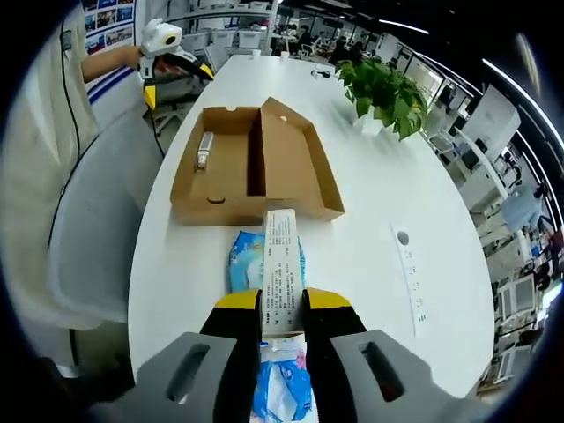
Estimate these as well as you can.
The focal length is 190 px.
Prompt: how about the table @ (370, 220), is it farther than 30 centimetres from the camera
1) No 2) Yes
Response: 2

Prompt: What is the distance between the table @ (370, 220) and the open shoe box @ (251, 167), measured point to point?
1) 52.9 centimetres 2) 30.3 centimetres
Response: 2

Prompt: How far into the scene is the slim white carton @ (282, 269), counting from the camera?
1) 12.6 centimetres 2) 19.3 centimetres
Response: 1

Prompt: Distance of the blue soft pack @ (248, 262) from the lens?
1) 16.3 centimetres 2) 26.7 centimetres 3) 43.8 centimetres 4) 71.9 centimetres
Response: 2

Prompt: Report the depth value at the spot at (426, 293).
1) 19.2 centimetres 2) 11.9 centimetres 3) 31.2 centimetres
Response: 3

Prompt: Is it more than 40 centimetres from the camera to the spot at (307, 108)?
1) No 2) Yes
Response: 2

